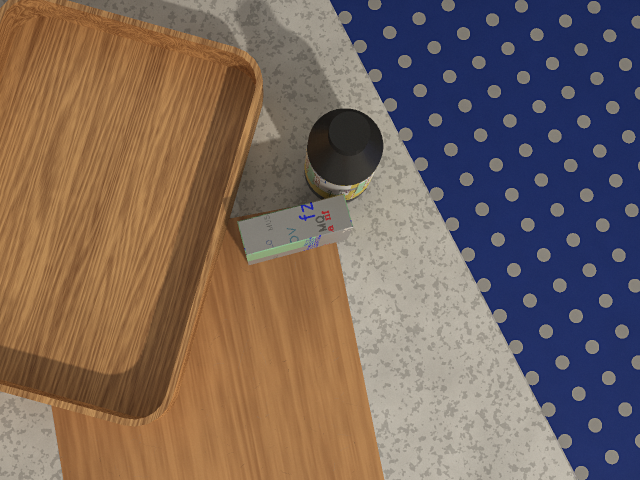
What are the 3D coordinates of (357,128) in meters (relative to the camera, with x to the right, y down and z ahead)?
(0.027, -0.080, 0.698)

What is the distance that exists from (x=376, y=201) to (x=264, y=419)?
0.21 meters

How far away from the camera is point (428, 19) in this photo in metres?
1.54

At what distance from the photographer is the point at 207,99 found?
0.83m

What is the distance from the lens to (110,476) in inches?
31.14

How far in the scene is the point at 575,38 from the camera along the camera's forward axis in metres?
1.55

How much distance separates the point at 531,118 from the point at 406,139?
0.20m

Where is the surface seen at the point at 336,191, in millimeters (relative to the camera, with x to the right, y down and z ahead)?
(13, -39, 774)

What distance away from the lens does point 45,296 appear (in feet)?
2.64

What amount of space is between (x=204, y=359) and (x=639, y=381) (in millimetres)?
898

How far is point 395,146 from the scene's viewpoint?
0.84m

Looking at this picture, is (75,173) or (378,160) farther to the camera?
(75,173)

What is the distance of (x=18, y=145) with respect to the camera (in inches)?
32.31

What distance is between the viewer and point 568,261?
4.918 ft

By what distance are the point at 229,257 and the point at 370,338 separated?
13.7cm

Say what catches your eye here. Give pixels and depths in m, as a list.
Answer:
- box (295, 229): 0.754 m

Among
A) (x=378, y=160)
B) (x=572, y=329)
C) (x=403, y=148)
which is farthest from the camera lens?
(x=572, y=329)

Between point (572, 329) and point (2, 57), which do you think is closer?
point (2, 57)
